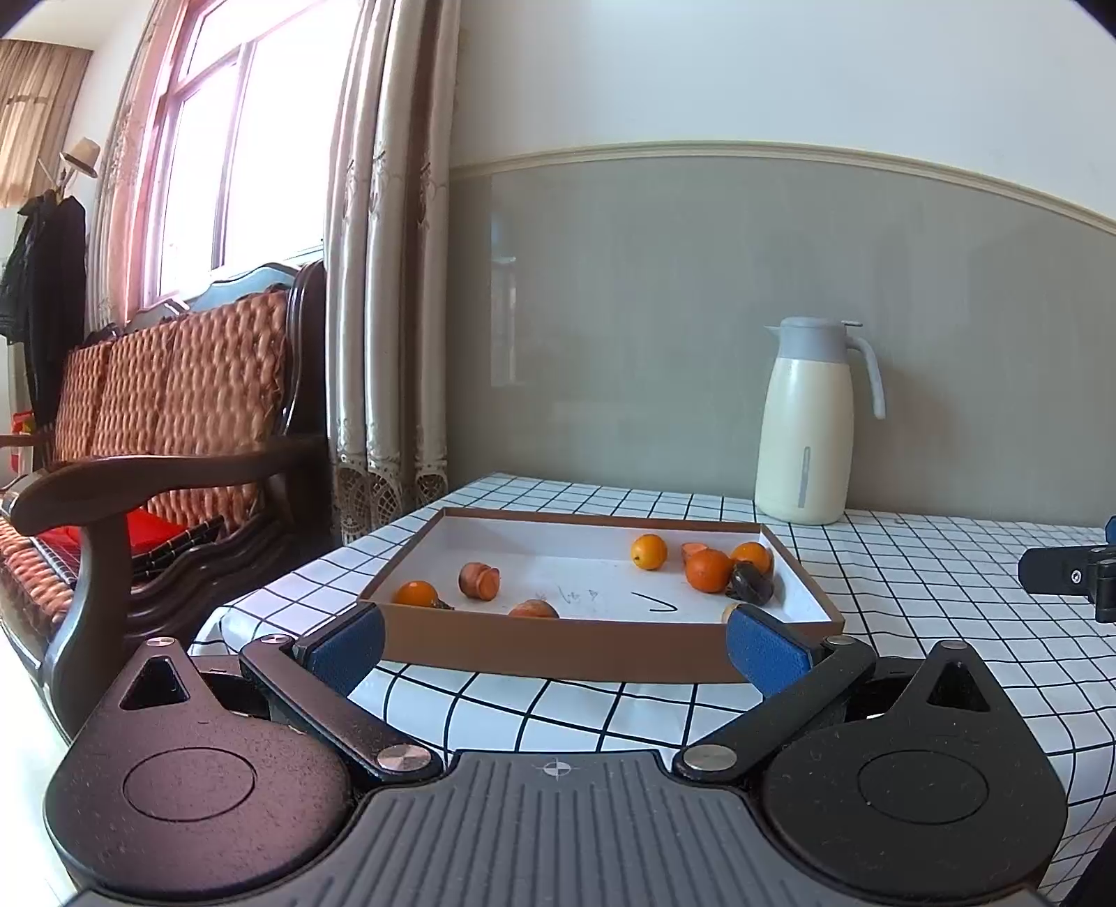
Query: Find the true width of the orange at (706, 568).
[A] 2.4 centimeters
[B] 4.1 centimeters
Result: B
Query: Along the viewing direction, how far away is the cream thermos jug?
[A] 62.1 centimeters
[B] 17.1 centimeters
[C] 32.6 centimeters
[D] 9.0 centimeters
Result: A
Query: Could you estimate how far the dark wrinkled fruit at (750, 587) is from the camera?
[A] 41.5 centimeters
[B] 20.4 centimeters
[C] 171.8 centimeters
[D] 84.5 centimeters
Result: A
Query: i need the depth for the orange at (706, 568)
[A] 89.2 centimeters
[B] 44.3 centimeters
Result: B
